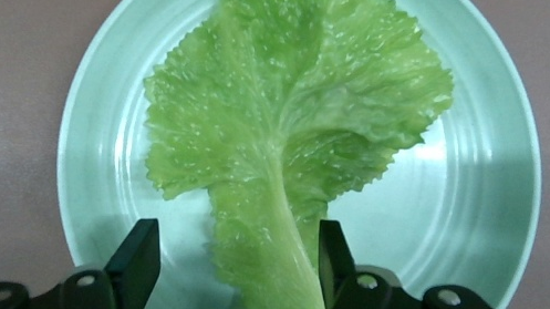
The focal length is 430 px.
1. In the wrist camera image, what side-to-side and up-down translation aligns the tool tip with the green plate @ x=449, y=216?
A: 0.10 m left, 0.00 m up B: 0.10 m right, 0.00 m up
B
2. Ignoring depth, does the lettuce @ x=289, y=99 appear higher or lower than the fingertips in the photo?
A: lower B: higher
B
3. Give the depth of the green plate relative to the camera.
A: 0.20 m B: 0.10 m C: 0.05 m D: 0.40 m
A
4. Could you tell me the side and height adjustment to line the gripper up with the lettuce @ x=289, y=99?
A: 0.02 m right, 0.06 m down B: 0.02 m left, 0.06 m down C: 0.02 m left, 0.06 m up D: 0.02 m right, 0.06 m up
D
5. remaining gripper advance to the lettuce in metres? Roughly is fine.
0.02 m
